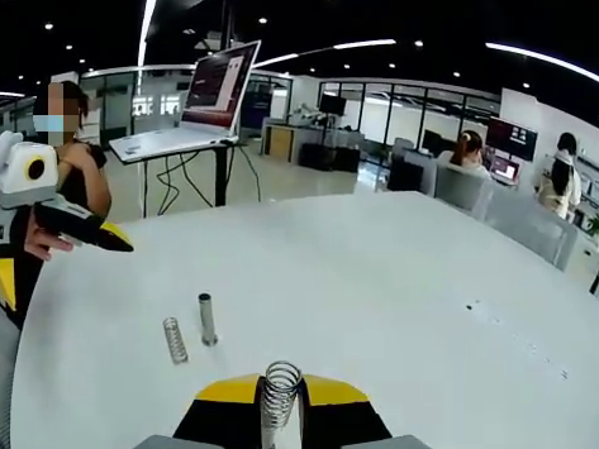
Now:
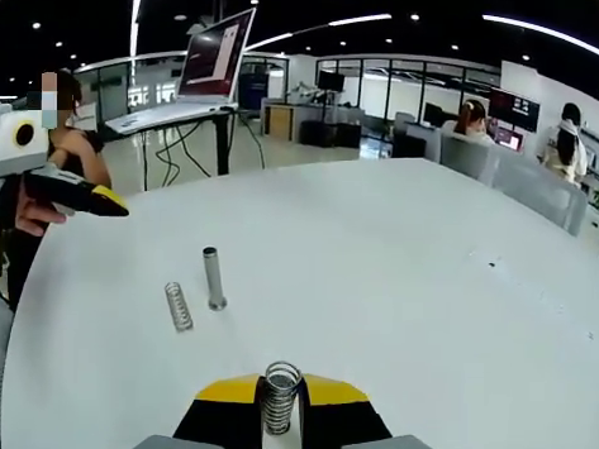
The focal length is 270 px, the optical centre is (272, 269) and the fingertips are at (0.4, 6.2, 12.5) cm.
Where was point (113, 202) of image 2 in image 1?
[119, 239]
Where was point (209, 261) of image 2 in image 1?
[204, 306]
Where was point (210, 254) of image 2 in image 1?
[205, 301]
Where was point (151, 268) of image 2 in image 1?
[150, 299]
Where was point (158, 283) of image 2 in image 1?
[157, 317]
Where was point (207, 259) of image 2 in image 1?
[201, 304]
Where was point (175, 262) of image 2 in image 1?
[173, 295]
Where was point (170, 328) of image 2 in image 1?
[167, 359]
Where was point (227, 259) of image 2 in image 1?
[220, 298]
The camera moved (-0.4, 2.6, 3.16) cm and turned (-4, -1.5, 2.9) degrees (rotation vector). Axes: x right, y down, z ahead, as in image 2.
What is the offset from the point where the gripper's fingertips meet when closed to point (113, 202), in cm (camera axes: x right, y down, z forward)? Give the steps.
Match in image 1: (119, 239)
Lens distortion: too large to triangulate
Depth by eye ≈ 22.5 cm
Right of the camera ≈ -15.6 cm
Down from the camera ≈ -6.5 cm
Offset = (right, down, depth) − fingertips = (-15.6, -6.5, 22.5) − (0.4, 6.2, 12.5) = (-16.0, -12.7, 10.0) cm
Would the fingertips close on that exact spot? no
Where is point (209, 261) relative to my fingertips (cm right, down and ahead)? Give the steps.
Match in image 1: (204, 306)
Lens distortion: small
With the camera's turn undone = (204, 306) rotated by (4, 1.5, -2.9) degrees = (213, 290)
Disparity in y = 290 − 261 = 29 px
Pixels from centre = 290 − 269 = 21 px
Depth = (focal length × move down − pixels from centre × move ahead) / disparity = (270 × 2.6 − 21 × 3.16) / 29 = (702 − 66.36) / 29 = 635.64 / 29 = 21.9 cm
Right of the camera = (x − centre x) × depth / focal length = (209 − 272) × 21.9 / 270 = -5.1 cm
Down from the camera = (y − centre y) × depth / focal length = (261 − 269) × 21.9 / 270 = -0.6 cm
Offset = (right, down, depth) − fingertips = (-5.1, -0.6, 21.9) − (0.4, 6.2, 12.5) = (-5.5, -6.8, 9.4) cm
Would the fingertips close on that exact spot? no
